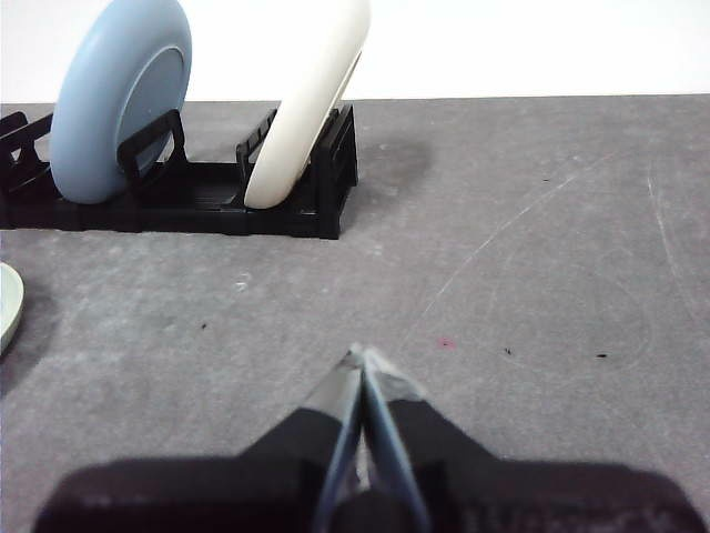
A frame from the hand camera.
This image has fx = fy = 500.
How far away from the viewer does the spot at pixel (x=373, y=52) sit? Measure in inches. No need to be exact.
Its depth is about 28 inches.
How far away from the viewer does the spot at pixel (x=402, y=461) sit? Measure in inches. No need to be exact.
Its depth is about 3 inches.
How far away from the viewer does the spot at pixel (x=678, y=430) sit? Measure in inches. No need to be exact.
Its depth is about 10 inches.
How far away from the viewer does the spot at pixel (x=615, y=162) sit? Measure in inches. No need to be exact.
Its depth is about 20 inches.
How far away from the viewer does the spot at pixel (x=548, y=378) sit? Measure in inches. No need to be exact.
Its depth is about 11 inches.
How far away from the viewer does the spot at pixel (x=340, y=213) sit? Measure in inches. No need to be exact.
Its depth is about 18 inches.
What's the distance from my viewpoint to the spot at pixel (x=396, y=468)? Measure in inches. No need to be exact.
It's roughly 3 inches from the lens.
